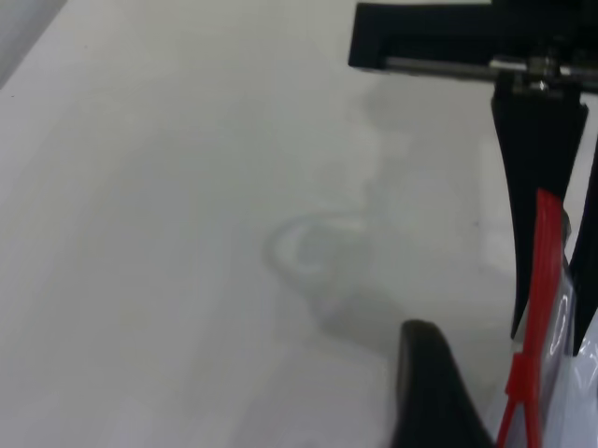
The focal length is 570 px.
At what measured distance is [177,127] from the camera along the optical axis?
0.364m

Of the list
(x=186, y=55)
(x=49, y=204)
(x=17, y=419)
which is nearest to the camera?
(x=17, y=419)

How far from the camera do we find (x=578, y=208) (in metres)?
0.332

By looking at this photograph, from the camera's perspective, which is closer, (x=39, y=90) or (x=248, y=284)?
(x=248, y=284)

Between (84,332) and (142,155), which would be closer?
(84,332)

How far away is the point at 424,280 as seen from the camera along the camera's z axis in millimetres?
312

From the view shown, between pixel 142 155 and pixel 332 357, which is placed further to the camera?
pixel 142 155

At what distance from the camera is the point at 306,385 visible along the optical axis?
28.5 centimetres

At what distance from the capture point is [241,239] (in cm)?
32.6

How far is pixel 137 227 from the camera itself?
32.8 cm

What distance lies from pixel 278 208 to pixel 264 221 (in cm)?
1.2

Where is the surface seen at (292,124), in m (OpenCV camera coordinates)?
(-0.008, -0.069, 0.368)

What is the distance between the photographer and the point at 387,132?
0.366 metres

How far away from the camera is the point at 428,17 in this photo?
0.543 feet

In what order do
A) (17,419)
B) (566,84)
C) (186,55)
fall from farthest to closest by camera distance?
(186,55) → (17,419) → (566,84)

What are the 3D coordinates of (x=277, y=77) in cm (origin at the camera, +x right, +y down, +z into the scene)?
(-1.9, -10.4, 38.7)

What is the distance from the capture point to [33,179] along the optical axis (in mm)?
340

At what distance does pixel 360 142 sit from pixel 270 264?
0.102m

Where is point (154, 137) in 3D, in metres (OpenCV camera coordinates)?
(-0.094, -0.058, 0.359)

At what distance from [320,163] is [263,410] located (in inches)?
5.98

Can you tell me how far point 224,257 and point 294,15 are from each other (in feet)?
0.649

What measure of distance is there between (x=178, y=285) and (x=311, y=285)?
0.072 meters

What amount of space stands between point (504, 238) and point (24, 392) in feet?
0.866
